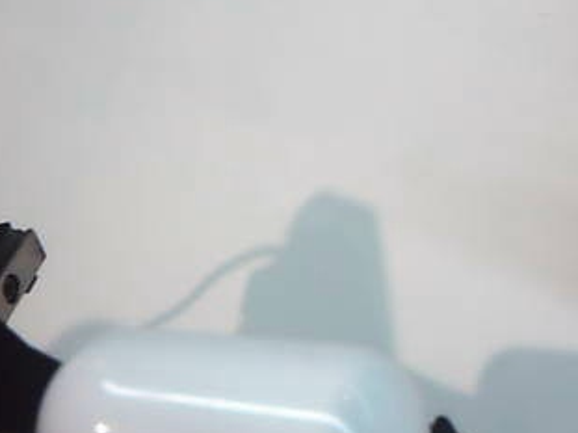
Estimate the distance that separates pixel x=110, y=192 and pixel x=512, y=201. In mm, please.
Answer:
about 184 mm
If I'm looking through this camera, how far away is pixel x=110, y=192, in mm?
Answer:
about 366 mm
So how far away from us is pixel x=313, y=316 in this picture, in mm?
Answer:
about 278 mm
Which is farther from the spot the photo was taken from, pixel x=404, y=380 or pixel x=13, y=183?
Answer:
pixel x=13, y=183
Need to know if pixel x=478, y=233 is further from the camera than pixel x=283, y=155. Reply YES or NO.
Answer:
NO
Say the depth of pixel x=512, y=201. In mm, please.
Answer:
about 250 mm
